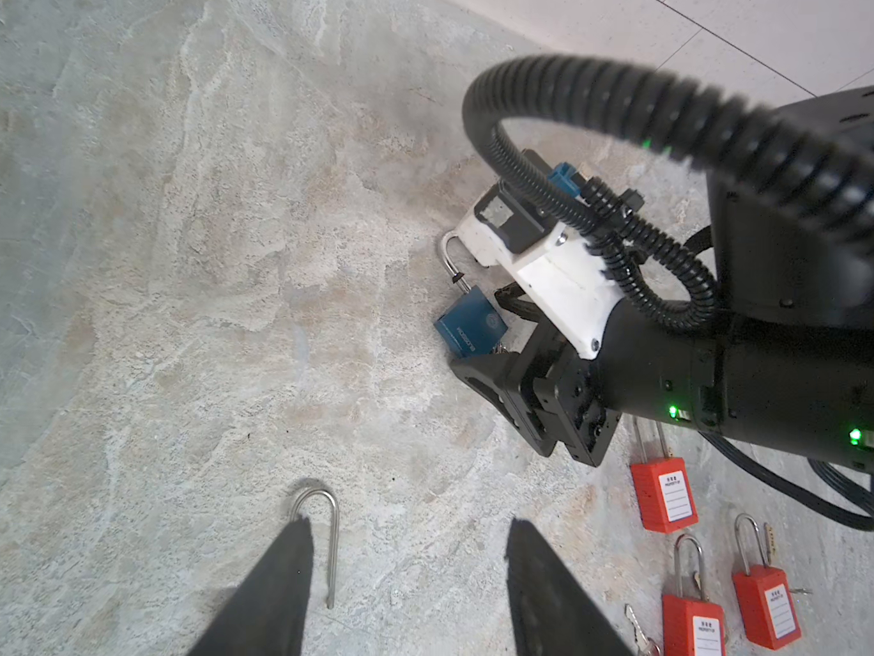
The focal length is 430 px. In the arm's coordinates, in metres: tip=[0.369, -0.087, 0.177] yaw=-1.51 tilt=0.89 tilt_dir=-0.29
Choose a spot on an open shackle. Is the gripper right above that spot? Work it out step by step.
Open shackle: at (335, 541)
Where the gripper would land: (283, 498)
Offset right in the image ≈ 0.030 m
Offset up in the image ≈ -0.023 m
Image right, in the arm's axes = (cos(yaw), sin(yaw)) = (cos(-1.51), sin(-1.51)) = (0.061, -0.998)
Image up, in the arm's axes = (-sin(yaw), cos(yaw)) = (0.998, 0.061)
Move = offset right * image right + offset up * image up = 0.030 * (0.061, -0.998) + (-0.023) * (0.998, 0.061) = (-0.021, -0.031) m
Target = tip + move = (0.369, -0.087) + (-0.021, -0.031) = (0.348, -0.118) m
Length of the move = sqrt((-0.021)^2 + (-0.031)^2) = 0.037 m
Lined up (within 0.02 m)? 0.037 >= 0.02, so no
